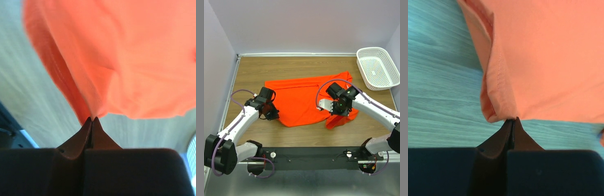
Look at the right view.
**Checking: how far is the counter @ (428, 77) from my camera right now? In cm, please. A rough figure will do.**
Roughly 17 centimetres

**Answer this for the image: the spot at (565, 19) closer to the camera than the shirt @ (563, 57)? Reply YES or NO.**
YES

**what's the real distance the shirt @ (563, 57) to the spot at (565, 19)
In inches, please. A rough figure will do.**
Roughly 2 inches

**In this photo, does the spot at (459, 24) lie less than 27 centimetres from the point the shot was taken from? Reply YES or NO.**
YES

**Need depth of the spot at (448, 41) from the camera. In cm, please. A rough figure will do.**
Roughly 16 centimetres

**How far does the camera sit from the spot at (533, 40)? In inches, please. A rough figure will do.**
Roughly 7 inches

